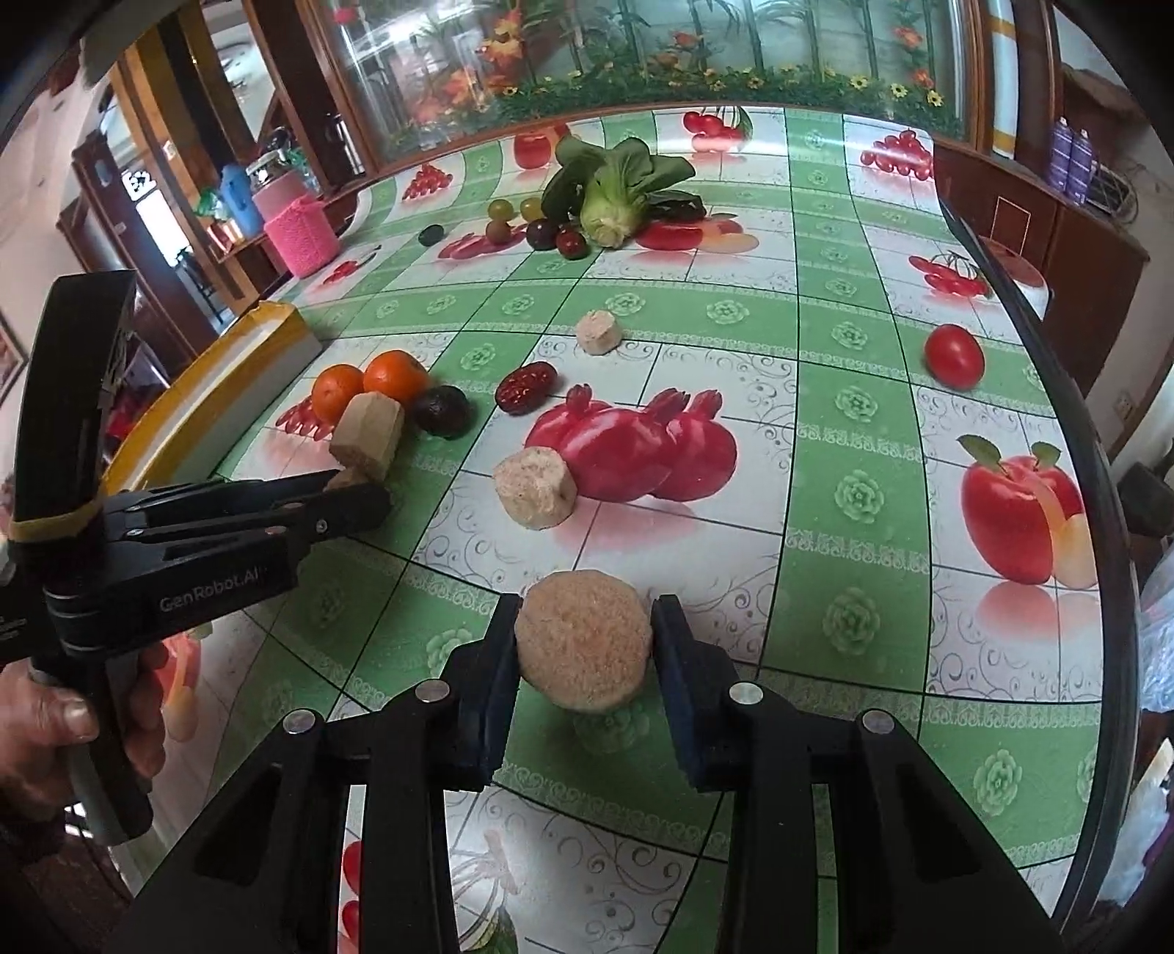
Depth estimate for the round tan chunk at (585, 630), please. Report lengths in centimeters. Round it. Depth: 10 cm.
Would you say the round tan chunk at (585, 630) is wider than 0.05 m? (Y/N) N
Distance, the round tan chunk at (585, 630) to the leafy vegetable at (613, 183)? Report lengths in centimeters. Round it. About 31 cm.
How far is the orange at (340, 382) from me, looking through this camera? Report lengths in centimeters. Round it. The depth is 21 cm.
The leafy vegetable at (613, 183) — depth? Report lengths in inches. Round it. Depth: 11 in.
